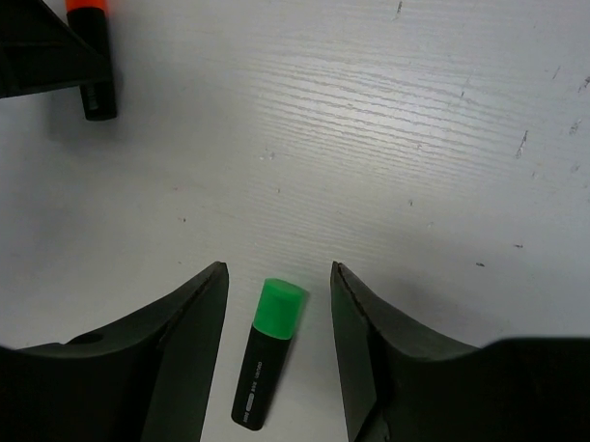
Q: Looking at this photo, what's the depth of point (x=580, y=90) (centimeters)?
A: Point (x=580, y=90) sits 19.3cm from the camera.
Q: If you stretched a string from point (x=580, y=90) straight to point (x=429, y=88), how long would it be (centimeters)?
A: Going straight from point (x=580, y=90) to point (x=429, y=88) covers 7.4cm.
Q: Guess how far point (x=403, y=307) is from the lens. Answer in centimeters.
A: The picture puts point (x=403, y=307) at a depth of 22.7cm.
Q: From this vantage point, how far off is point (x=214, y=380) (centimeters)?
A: From the lens, point (x=214, y=380) is about 27.0cm away.
